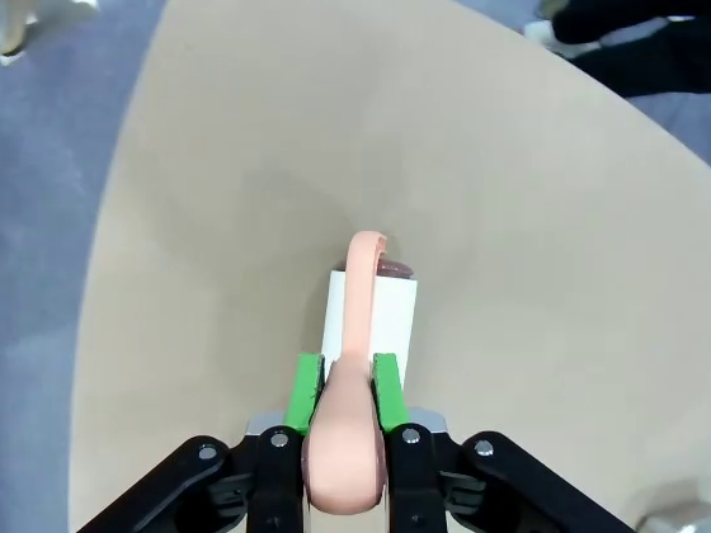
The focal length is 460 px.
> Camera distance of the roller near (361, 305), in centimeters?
16.4 centimeters
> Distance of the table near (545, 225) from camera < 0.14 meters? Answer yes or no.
No
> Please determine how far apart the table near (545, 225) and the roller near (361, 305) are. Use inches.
7.4 inches
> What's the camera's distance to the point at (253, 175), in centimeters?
24.1 centimeters
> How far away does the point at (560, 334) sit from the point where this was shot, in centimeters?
31.0 centimeters
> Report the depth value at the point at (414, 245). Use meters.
0.270 meters
